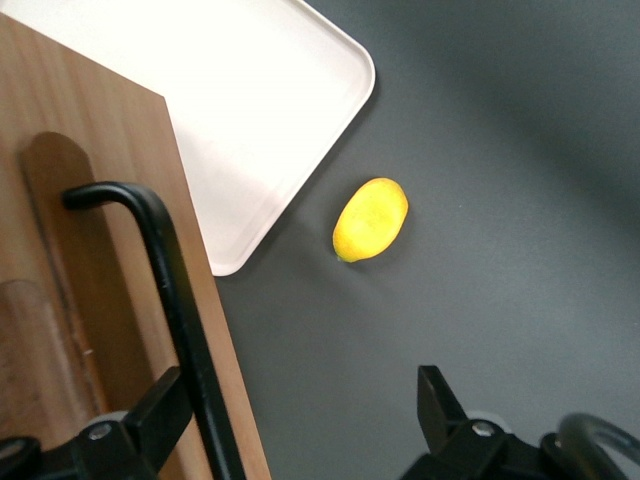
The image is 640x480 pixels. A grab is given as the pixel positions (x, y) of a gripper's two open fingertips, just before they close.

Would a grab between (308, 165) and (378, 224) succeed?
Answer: No

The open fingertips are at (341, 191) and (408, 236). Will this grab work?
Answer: Yes

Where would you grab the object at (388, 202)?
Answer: [[336, 201], [404, 239]]

